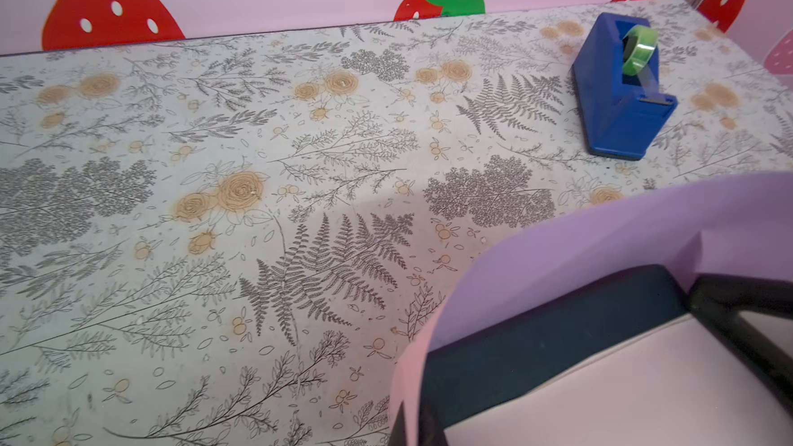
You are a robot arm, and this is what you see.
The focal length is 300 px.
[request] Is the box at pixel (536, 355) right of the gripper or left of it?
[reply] right
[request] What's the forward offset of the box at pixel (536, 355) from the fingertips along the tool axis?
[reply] 23mm
